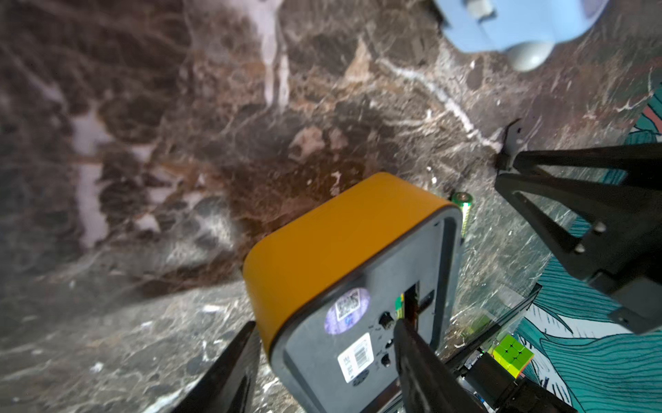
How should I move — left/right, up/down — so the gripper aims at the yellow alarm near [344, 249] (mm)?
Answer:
right: 8 mm and up: 31 mm
